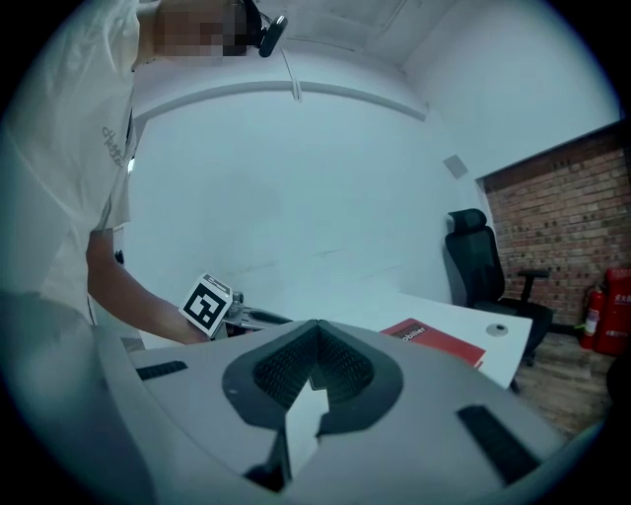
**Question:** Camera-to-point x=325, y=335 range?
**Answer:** ~0.093 m

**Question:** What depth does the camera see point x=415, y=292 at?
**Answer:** ~0.738 m

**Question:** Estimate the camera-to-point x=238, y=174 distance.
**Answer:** ~0.573 m

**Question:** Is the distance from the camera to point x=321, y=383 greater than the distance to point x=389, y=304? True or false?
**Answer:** False

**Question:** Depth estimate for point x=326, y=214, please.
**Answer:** ~0.650 m

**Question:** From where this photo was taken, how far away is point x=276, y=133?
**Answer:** ~0.626 m

